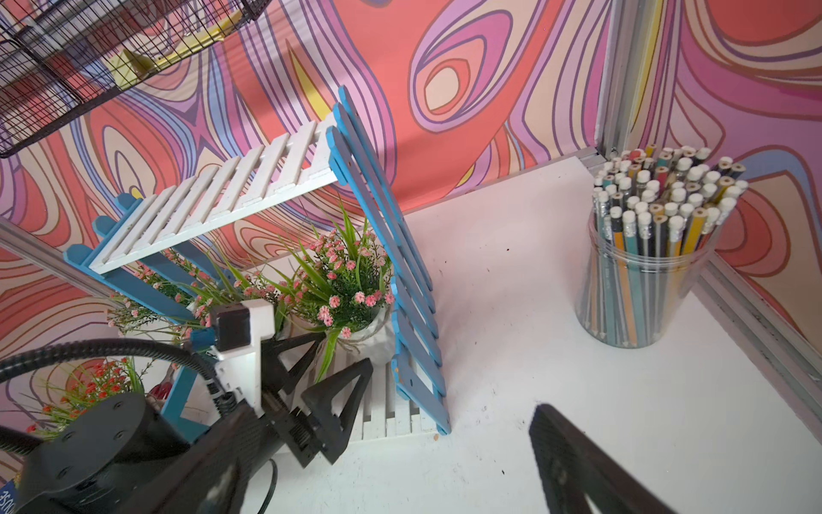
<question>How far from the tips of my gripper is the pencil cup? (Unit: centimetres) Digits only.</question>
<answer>26.2</answer>
